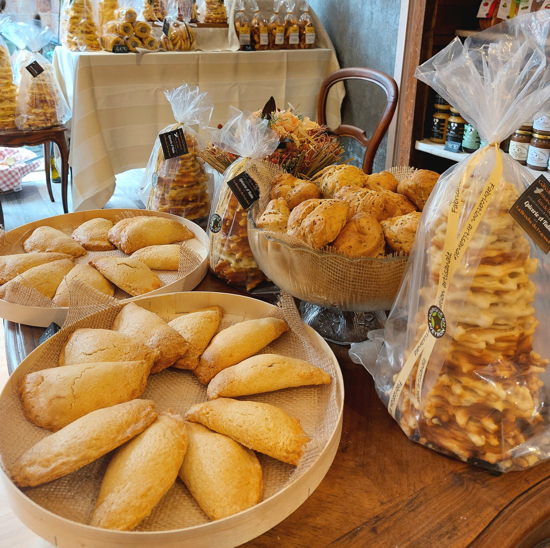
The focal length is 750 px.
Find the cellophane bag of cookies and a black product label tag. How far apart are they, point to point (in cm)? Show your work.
Cellophane bag of cookies: pixel (236, 200), depth ≈ 138.4 cm
Black product label tag: pixel (244, 189), depth ≈ 134.9 cm
Gap across the image ≈ 2.2 cm
Depth gap = 138.4 - 134.9 = 3.5 cm
Total distance = √(gap across the image² + depth gap²) = √(2.2² + 3.5²) = 4.1 cm
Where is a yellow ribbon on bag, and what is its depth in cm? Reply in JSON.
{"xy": [447, 273], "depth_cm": 92.5}
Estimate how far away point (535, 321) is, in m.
0.943
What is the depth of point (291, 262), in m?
1.095
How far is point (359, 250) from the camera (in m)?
1.075
